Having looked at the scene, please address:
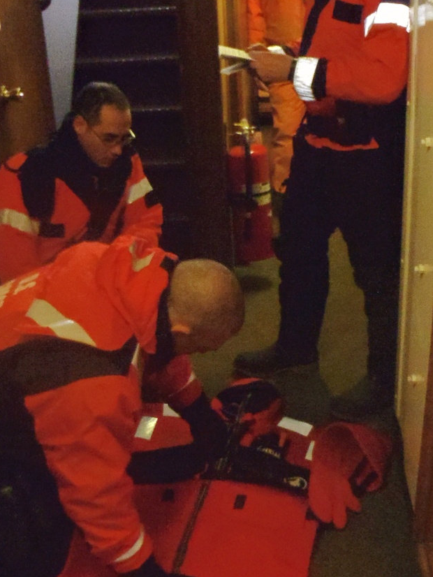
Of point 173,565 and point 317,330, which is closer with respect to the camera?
point 173,565

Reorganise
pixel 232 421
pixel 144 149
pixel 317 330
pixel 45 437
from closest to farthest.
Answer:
pixel 45 437
pixel 232 421
pixel 317 330
pixel 144 149

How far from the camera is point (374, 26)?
1.94 meters

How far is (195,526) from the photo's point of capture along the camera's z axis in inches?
67.4

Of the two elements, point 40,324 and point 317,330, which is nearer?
point 40,324

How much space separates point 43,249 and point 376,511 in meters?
1.32

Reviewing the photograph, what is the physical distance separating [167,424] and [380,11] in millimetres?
1279

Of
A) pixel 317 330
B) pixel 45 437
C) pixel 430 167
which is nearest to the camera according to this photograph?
pixel 45 437

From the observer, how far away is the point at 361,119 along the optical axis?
2052 millimetres

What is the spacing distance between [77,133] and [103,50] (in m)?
1.79

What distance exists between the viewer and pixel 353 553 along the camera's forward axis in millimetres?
1719

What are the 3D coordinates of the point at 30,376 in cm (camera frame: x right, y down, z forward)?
(-36, 17, 138)

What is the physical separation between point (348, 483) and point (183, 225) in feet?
6.14

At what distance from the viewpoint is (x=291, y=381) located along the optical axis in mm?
2495

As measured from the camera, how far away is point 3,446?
4.93ft

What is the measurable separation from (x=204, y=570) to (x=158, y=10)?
2943mm

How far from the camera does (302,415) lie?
2299mm

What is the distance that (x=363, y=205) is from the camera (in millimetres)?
2121

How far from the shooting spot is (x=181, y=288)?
144 cm

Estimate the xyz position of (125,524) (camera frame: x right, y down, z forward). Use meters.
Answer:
(-0.18, 0.46, 1.37)

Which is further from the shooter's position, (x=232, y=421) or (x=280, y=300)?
(x=280, y=300)

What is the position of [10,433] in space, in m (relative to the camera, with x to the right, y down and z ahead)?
(-0.43, 0.31, 1.49)

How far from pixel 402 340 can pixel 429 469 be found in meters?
0.50
